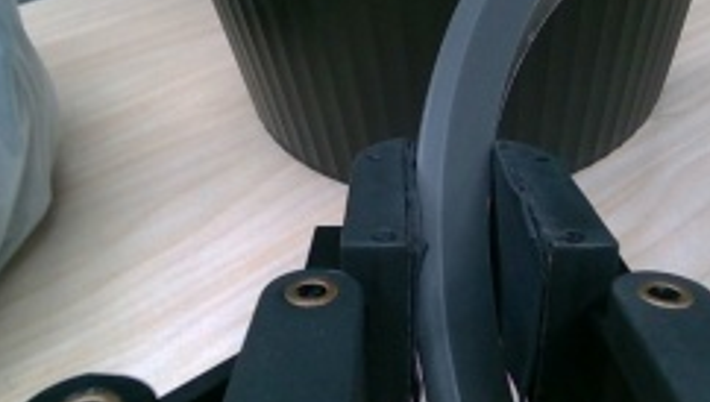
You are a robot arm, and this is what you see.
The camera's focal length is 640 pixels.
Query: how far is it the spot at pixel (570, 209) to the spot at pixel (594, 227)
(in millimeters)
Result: 5 millimeters
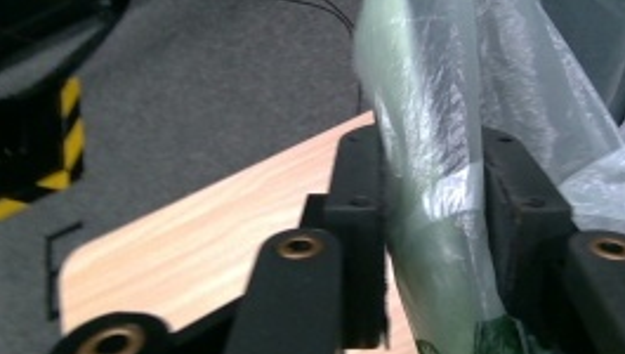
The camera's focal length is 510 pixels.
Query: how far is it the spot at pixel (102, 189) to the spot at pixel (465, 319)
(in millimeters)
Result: 1351 millimeters
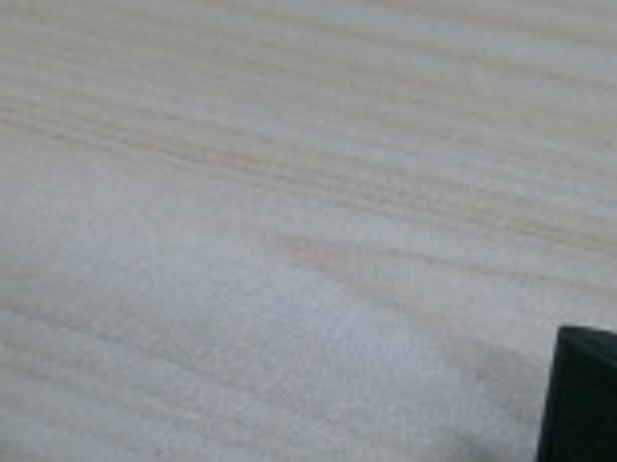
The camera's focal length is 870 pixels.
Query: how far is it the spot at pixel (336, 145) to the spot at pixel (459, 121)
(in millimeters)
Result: 20 millimeters
